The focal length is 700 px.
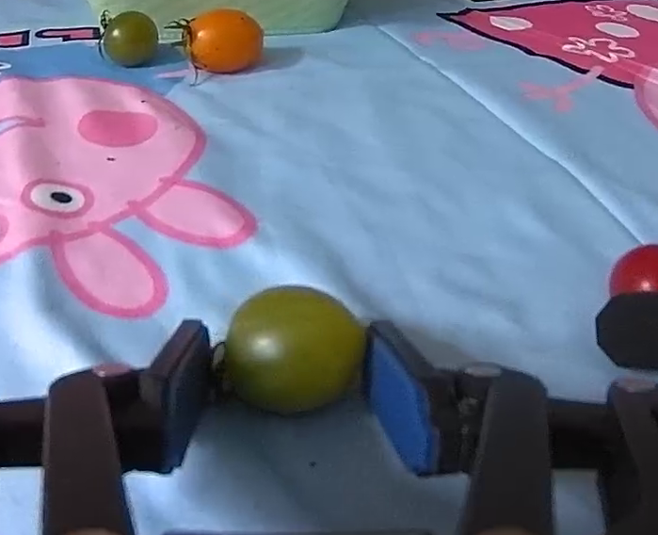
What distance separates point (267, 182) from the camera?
23.3 cm

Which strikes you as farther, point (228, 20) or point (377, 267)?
point (228, 20)

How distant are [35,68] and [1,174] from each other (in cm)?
10.4

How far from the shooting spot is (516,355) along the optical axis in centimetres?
17.5

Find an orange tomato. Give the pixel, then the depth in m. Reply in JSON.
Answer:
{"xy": [223, 40], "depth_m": 0.296}

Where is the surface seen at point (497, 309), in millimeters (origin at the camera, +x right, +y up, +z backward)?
(46, -12, -188)

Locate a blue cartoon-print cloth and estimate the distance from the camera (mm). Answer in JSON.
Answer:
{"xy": [468, 141], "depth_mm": 262}

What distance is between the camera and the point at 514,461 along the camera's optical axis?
7.9 cm

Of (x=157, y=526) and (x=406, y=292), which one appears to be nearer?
(x=157, y=526)

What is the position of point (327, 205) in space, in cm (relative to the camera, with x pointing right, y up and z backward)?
(-0.1, 2.0, -22.3)

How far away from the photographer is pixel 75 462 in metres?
0.077

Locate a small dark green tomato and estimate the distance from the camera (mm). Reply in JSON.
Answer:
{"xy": [129, 37], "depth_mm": 303}

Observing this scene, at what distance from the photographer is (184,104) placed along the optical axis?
28.0 centimetres

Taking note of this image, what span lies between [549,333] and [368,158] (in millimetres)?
99

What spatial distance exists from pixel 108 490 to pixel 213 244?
0.445 ft

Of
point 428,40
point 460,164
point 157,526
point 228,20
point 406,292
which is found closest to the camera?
point 157,526

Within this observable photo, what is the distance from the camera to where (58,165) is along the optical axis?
0.237 meters

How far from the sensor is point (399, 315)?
185mm

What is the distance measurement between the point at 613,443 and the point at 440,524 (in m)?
0.057

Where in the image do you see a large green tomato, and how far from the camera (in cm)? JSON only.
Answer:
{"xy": [295, 348], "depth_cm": 13.9}

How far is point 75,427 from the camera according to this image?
0.281ft
